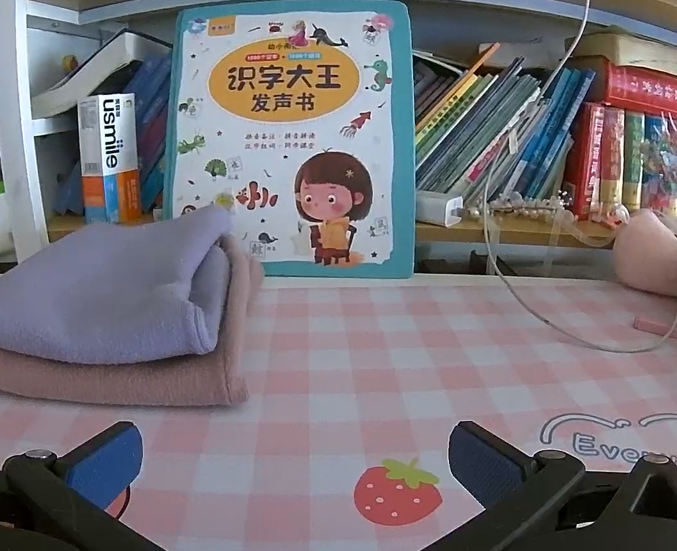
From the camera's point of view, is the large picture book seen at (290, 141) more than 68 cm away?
No
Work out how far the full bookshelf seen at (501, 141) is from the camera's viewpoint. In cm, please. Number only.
50.7
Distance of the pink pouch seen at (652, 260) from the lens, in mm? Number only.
398
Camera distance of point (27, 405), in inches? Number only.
9.2
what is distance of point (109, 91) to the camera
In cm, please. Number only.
47.8
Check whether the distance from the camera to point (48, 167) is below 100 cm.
Yes
